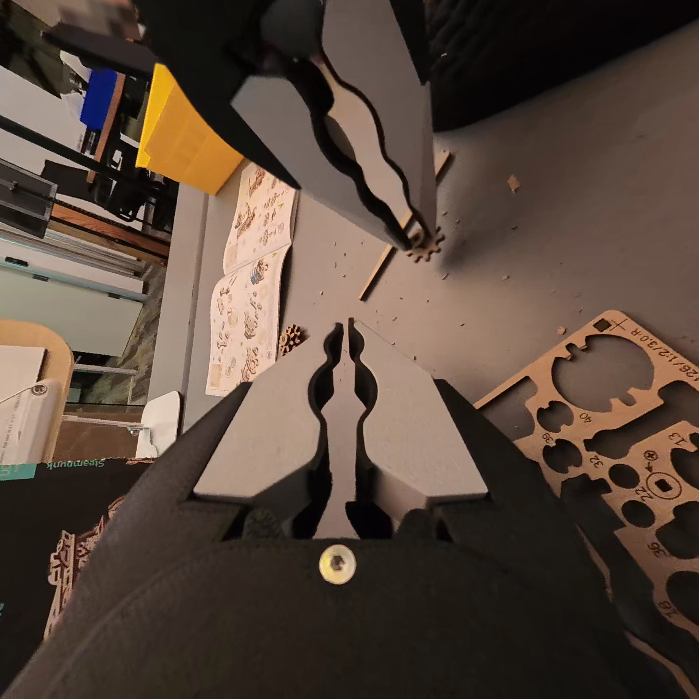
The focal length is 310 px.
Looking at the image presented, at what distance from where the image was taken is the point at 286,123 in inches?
4.95

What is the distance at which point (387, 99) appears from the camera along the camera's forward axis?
118mm

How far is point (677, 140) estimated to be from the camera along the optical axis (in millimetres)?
119

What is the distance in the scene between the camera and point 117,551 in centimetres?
5.5

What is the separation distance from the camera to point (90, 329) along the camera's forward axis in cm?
363.2

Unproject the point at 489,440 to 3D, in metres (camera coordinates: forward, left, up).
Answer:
(0.076, -0.035, -0.022)

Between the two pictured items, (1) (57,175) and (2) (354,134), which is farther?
(1) (57,175)

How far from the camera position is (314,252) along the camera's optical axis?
26.9 cm

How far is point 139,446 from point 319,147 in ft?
1.74

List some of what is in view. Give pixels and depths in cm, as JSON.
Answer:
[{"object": "gear", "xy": [426, 246], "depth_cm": 16.7}, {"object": "yellow bin", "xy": [180, 139], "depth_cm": 38.6}, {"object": "stick", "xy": [381, 266], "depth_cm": 21.1}, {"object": "dark box", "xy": [30, 539], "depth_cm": 24.0}, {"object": "booklet", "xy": [251, 282], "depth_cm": 31.9}, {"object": "punched-out wooden sheet", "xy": [615, 440], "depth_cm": 11.2}]

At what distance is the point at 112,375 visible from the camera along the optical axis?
13.751 ft

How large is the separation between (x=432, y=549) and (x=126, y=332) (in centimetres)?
476.0

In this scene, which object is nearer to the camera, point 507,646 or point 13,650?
point 507,646

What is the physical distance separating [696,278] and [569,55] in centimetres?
11.7

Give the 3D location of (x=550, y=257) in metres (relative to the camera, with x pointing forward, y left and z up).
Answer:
(0.141, -0.092, 0.043)

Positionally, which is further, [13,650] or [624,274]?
[13,650]

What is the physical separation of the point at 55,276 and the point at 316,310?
4.26 meters

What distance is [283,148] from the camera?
0.433ft
